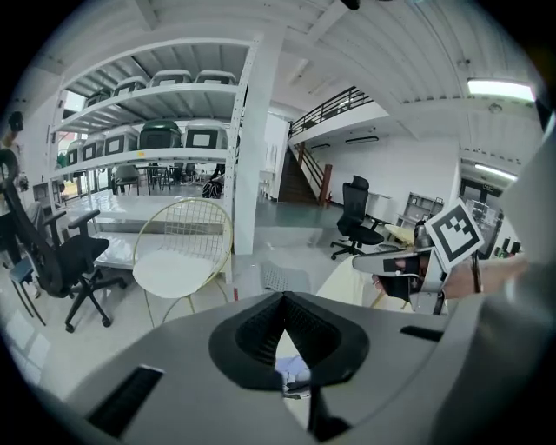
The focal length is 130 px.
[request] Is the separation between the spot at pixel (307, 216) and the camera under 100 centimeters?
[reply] no
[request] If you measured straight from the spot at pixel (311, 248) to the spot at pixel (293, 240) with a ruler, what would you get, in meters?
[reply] Somewhere around 0.310 meters.
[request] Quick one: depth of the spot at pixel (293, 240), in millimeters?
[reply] 1846 millimeters.
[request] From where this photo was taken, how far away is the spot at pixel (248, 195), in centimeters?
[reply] 127.6 centimeters from the camera.
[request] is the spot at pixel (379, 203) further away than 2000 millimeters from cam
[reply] yes
